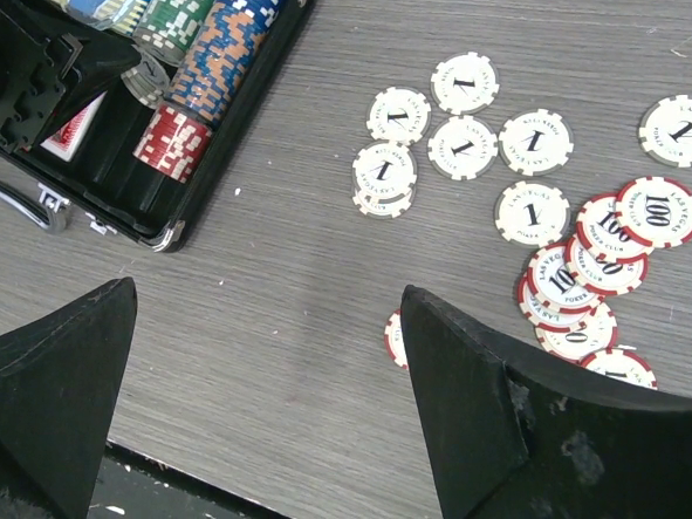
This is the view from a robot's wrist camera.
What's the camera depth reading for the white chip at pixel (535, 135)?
29.1 cm
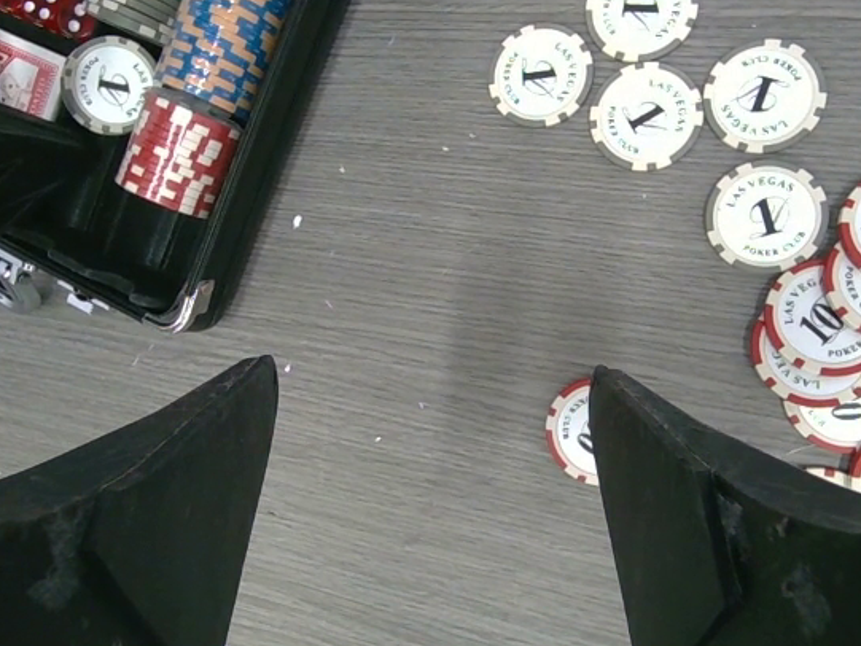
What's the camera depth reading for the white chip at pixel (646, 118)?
24.9 cm
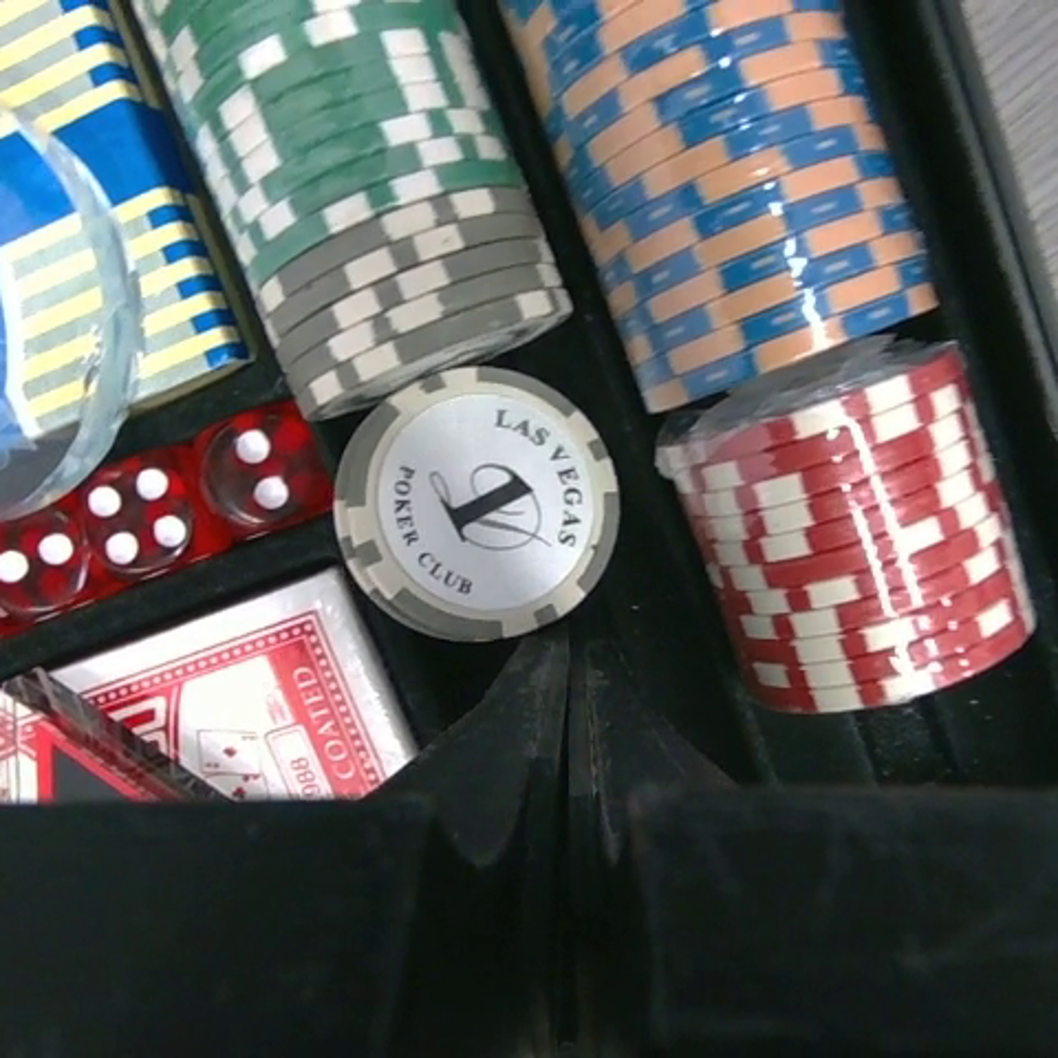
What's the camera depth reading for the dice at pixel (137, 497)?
14.2 cm
